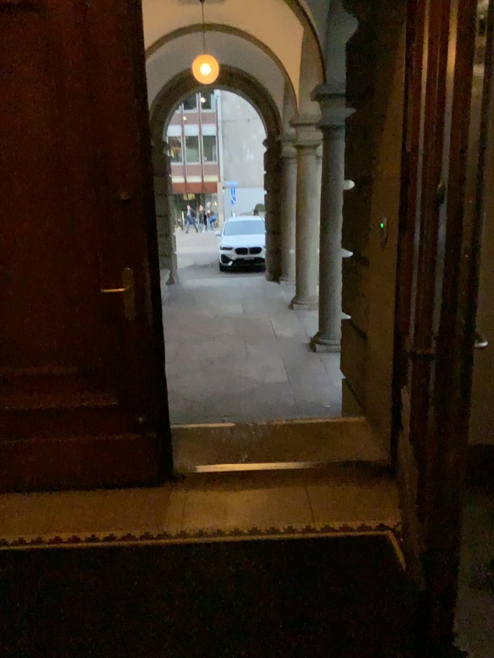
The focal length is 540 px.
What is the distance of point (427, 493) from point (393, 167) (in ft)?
5.28

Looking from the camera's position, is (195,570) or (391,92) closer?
(195,570)

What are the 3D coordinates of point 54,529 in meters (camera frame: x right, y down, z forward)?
(-0.85, 0.93, 2.42)

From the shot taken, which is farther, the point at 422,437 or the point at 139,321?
the point at 139,321

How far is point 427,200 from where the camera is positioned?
1894 mm

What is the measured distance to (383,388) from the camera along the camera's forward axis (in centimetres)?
307

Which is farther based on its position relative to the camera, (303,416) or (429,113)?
(303,416)

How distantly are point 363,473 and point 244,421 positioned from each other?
0.84 metres

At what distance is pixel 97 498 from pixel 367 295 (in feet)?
6.13

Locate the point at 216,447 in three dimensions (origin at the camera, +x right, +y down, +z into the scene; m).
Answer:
(-0.17, 0.71, 3.09)

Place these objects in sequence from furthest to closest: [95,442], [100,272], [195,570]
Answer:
[95,442] → [100,272] → [195,570]

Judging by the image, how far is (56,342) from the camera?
2.64 meters

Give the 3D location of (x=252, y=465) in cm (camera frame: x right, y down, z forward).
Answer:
(3, 76, 290)

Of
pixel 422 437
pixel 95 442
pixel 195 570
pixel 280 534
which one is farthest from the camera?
pixel 95 442

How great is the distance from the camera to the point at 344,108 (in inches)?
158

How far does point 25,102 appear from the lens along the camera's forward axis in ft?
7.81

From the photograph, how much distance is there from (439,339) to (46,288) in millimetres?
1866

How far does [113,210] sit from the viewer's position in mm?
2473

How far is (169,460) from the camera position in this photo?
291 cm

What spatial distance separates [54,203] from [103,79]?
1.90 feet

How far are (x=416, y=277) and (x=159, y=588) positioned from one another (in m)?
1.53

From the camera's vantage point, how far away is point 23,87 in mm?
2365

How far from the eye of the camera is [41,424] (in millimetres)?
2713
